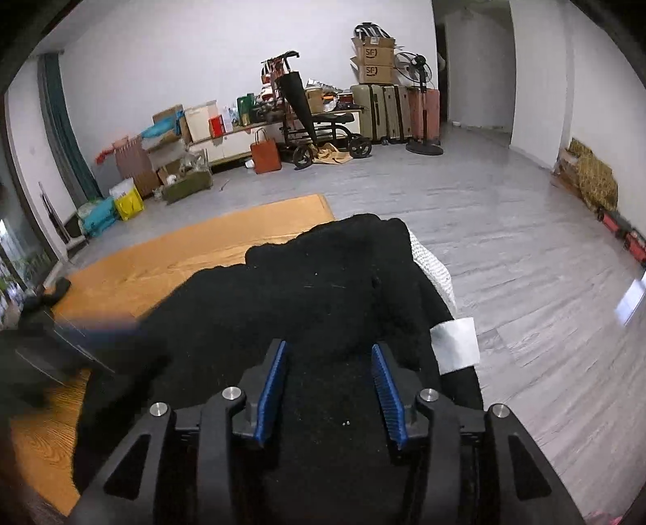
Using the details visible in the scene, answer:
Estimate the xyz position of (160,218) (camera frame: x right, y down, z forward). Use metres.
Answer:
(-1.370, -0.402, 1.798)

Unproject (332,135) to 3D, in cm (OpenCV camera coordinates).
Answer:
(8.7, -116.5, 209.8)

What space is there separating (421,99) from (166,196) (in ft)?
9.069

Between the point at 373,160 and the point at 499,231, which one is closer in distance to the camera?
the point at 499,231

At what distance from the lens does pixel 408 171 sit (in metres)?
1.882

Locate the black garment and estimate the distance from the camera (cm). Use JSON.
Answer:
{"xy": [324, 289], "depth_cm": 15.6}

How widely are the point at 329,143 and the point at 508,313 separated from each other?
1.983 meters

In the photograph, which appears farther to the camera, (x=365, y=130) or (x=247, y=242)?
(x=365, y=130)

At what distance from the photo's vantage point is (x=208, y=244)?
1.857 ft

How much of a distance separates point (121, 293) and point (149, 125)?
8.897ft

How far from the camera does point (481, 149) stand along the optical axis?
2.425m

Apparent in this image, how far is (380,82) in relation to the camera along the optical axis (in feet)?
7.204

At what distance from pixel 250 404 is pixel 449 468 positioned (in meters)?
0.062

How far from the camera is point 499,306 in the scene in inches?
33.21

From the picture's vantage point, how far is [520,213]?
4.488ft

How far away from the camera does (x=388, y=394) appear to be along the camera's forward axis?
7.7 centimetres

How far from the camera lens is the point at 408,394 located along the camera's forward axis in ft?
0.237

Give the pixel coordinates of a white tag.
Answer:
[456,343]

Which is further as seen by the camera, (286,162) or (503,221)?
(286,162)
